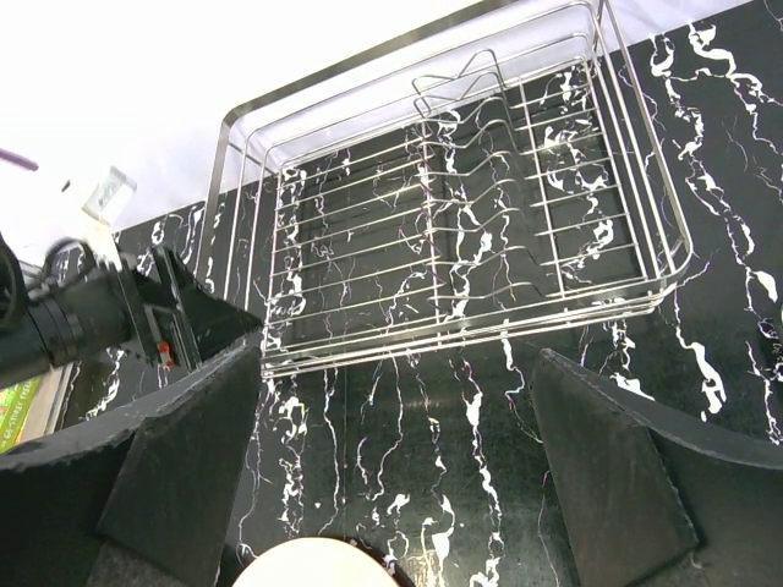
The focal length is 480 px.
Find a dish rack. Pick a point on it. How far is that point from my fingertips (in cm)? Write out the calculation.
Where the fingertips would meet: at (390, 361), depth ≈ 14.9 cm
Dish rack: at (471, 196), depth ≈ 49.4 cm
Ahead = object depth − fingertip depth = 49.4 − 14.9 = 34.5 cm
Right of the fingertips ≈ 7.9 cm
Down from the fingertips ≈ -12.5 cm
Distance = √(ahead² + right² + down²) = √(34.5² + 7.9² + (-12.5)²) = 37.5 cm
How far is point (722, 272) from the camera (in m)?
0.369
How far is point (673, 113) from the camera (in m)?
0.436
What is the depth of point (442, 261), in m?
0.480
